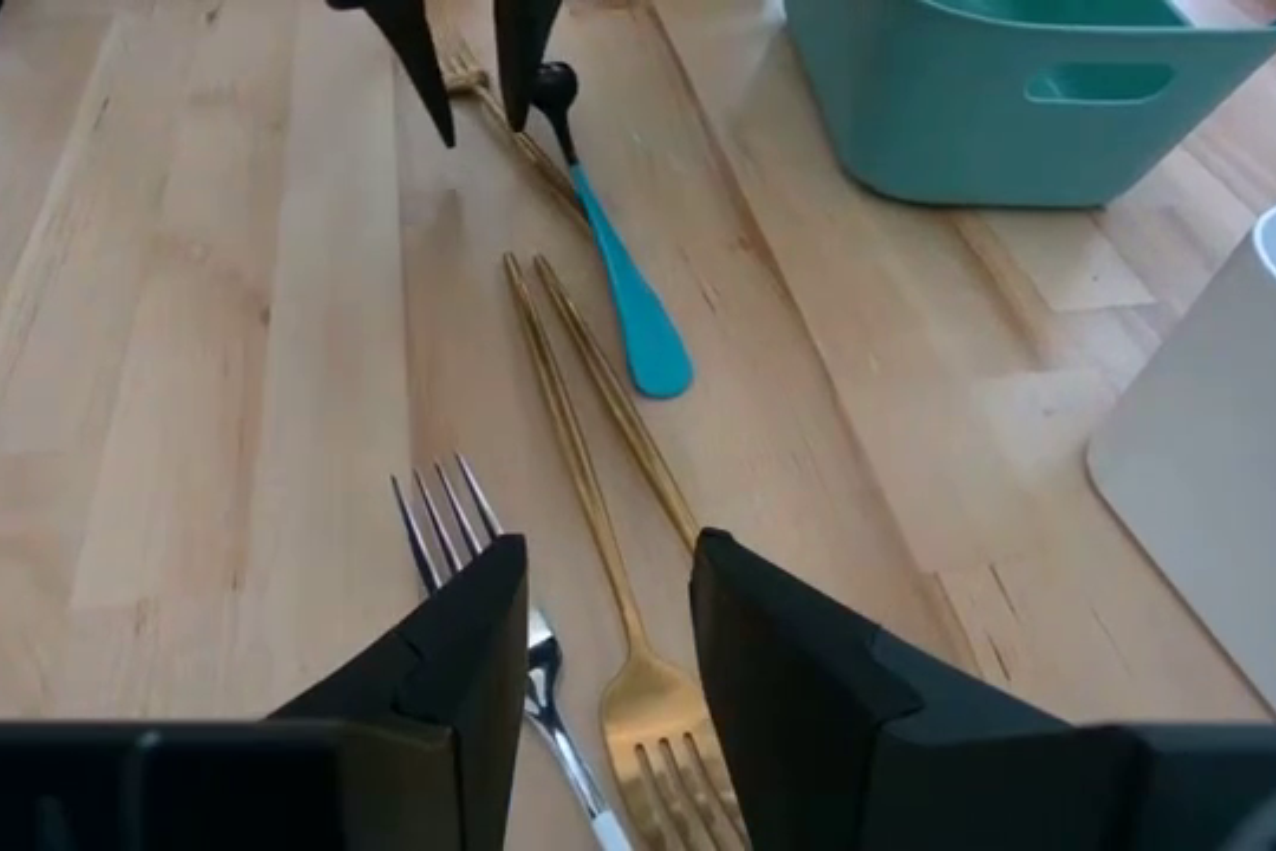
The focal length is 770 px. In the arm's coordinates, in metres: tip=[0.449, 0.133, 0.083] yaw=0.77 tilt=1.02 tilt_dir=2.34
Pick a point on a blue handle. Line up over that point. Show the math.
Blue handle: at (653, 341)
Going straight down, the gripper lands at: (589, 748)
Offset right in the image: about 0.026 m
Offset up in the image: about 0.128 m
Image right, in the arm's axes = (cos(yaw), sin(yaw)) = (cos(0.77), sin(0.77)) = (0.718, 0.696)
Image up, in the arm's axes = (-sin(yaw), cos(yaw)) = (-0.696, 0.718)
Move = offset right * image right + offset up * image up = 0.026 * (0.718, 0.696) + 0.128 * (-0.696, 0.718) = (-0.070, 0.110) m
New position = tip + move = (0.449, 0.133) + (-0.070, 0.110) = (0.379, 0.243) m
Length of the move = sqrt((-0.070)^2 + 0.110^2) = 0.130 m
Lined up before the move (within 0.02 m)? 0.130 >= 0.02, so no
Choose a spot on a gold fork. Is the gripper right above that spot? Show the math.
Gold fork: at (658, 724)
Going straight down, the gripper lands at: (589, 748)
Offset right in the image: about 0.018 m
Offset up in the image: about 0.005 m
Image right, in the arm's axes = (cos(yaw), sin(yaw)) = (cos(0.77), sin(0.77)) = (0.718, 0.696)
Image up, in the arm's axes = (-sin(yaw), cos(yaw)) = (-0.696, 0.718)
Move = offset right * image right + offset up * image up = 0.018 * (0.718, 0.696) + 0.005 * (-0.696, 0.718) = (0.009, 0.016) m
New position = tip + move = (0.449, 0.133) + (0.009, 0.016) = (0.458, 0.149) m
Length of the move = sqrt(0.009^2 + 0.016^2) = 0.018 m
Lined up (within 0.02 m)? 0.018 < 0.02, so yes
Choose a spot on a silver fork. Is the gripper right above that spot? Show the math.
Silver fork: at (542, 712)
Going straight down, the gripper lands at: (589, 748)
Offset right in the image: about -0.011 m
Offset up in the image: about 0.008 m
Image right, in the arm's axes = (cos(yaw), sin(yaw)) = (cos(0.77), sin(0.77)) = (0.718, 0.696)
Image up, in the arm's axes = (-sin(yaw), cos(yaw)) = (-0.696, 0.718)
Move = offset right * image right + offset up * image up = -0.011 * (0.718, 0.696) + 0.008 * (-0.696, 0.718) = (-0.013, -0.002) m
New position = tip + move = (0.449, 0.133) + (-0.013, -0.002) = (0.436, 0.131) m
Length of the move = sqrt((-0.013)^2 + (-0.002)^2) = 0.013 m
Lined up (within 0.02 m)? 0.013 < 0.02, so yes
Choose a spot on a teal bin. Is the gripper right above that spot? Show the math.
Teal bin: at (1005, 102)
Going straight down, the gripper lands at: (589, 748)
Offset right in the image: about 0.146 m
Offset up in the image: about 0.195 m
Image right, in the arm's axes = (cos(yaw), sin(yaw)) = (cos(0.77), sin(0.77)) = (0.718, 0.696)
Image up, in the arm's axes = (-sin(yaw), cos(yaw)) = (-0.696, 0.718)
Move = offset right * image right + offset up * image up = 0.146 * (0.718, 0.696) + 0.195 * (-0.696, 0.718) = (-0.031, 0.242) m
New position = tip + move = (0.449, 0.133) + (-0.031, 0.242) = (0.418, 0.375) m
Length of the move = sqrt((-0.031)^2 + 0.242^2) = 0.244 m
Lined up (within 0.02 m)? 0.244 >= 0.02, so no
